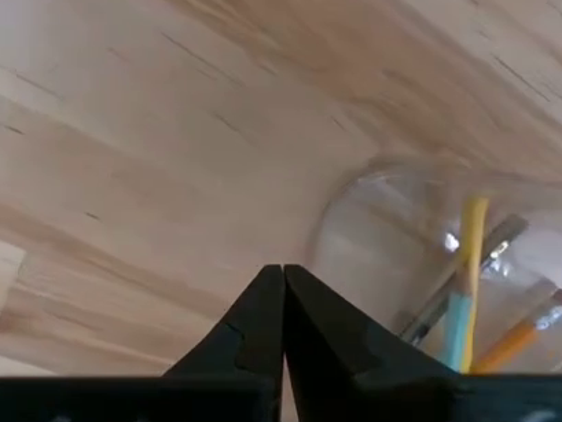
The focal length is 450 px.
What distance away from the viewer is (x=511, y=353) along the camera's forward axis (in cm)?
20.4

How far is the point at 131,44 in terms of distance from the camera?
121 millimetres

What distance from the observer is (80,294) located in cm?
14.8

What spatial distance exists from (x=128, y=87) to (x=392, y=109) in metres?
0.083

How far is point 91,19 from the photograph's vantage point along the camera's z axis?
116mm

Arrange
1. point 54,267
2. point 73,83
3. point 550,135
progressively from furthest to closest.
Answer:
point 550,135 → point 54,267 → point 73,83

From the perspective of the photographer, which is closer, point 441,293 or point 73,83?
point 73,83

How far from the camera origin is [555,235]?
18.3 cm

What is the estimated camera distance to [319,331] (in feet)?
0.239

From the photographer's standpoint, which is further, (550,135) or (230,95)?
(550,135)

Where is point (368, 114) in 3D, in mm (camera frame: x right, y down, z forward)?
(28, -31, 146)

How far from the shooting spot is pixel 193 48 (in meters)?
0.125

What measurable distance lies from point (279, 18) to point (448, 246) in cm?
10.4

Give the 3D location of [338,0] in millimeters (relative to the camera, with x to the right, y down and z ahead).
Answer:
(16, -61, 130)

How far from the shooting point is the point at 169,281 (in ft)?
0.503

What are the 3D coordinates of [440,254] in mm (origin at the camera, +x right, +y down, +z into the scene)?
(60, 17, 174)

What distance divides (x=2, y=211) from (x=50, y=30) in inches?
2.23

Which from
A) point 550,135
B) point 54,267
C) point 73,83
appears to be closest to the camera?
point 73,83

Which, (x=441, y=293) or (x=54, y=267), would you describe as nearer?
(x=54, y=267)

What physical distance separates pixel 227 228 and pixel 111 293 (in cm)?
4.6

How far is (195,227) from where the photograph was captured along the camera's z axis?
148mm

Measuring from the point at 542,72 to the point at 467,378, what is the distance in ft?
0.485

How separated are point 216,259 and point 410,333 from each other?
0.088 meters
